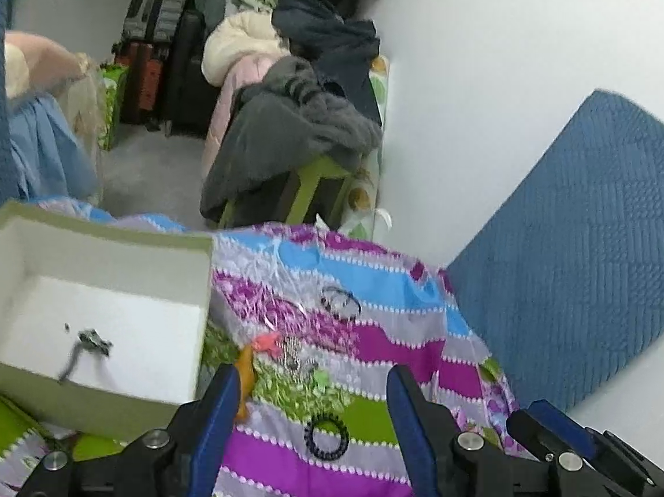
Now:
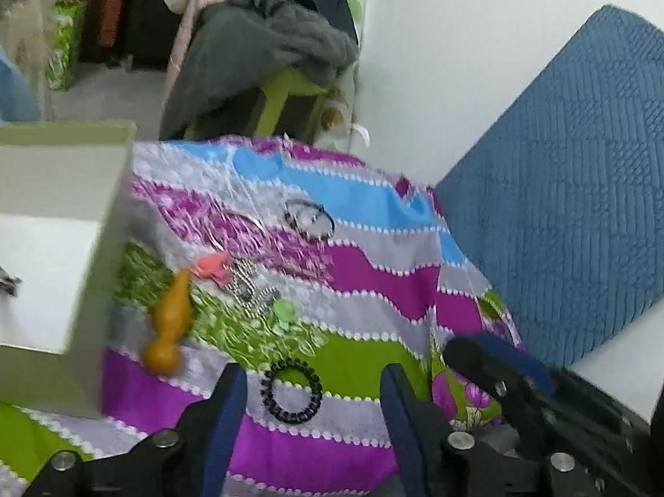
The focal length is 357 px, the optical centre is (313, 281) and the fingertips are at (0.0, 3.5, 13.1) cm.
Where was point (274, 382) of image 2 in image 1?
[314, 430]
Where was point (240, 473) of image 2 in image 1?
[288, 492]
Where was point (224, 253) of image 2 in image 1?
[275, 332]
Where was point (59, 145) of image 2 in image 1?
[150, 245]
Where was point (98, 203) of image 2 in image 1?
[185, 293]
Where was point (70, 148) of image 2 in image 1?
[161, 249]
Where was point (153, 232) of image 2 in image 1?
[220, 313]
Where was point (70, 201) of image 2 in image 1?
[155, 285]
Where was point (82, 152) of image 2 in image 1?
[171, 252]
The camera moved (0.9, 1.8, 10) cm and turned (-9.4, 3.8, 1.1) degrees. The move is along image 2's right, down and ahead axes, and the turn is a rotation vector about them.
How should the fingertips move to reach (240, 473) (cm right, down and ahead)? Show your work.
In image 1: (288, 492)
Lens distortion: too large to triangulate
Estimated depth: about 20.9 cm
Right of the camera: about -4.8 cm
Down from the camera: about 12.8 cm
From the fingertips = (right, down, depth) - fingertips = (-4.8, 12.8, 20.9) - (0.0, 3.5, 13.1) = (-4.8, 9.3, 7.8) cm
Is that point where the fingertips would close? no
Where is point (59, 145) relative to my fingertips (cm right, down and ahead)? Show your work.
In image 1: (150, 245)
Lens distortion: too large to triangulate
Estimated depth: about 19.9 cm
Right of the camera: about -18.7 cm
Down from the camera: about -10.0 cm
From the fingertips = (right, down, depth) - fingertips = (-18.7, -10.0, 19.9) - (0.0, 3.5, 13.1) = (-18.7, -13.5, 6.8) cm
Is that point where the fingertips would close? no
